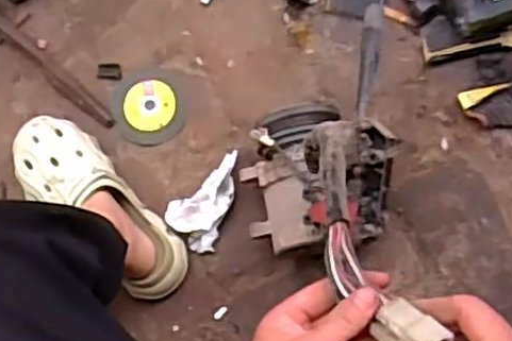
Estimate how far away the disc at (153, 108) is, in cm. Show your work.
Endpoints: (148, 69), (148, 147)
Physical span ≈ 10.0 cm
Apparent span = 147 − 69 = 78 px
Focal length ≈ 740 px
Depth = focal length × physical span / apparent span = 740 × 10.0 / 78 = 94.9 cm
